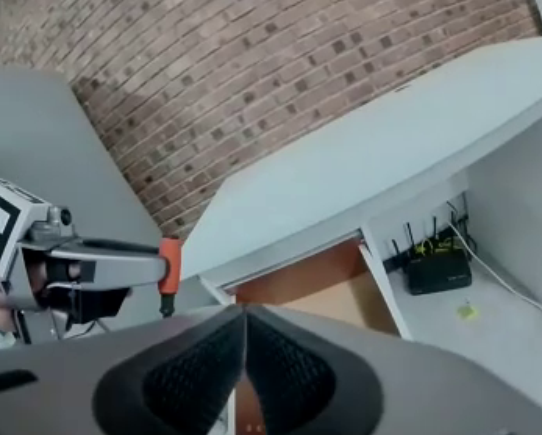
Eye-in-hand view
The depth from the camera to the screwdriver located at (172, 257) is 0.215 metres.
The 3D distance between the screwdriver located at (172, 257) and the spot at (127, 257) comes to 0.043 metres.
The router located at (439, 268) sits 0.877 metres from the camera.
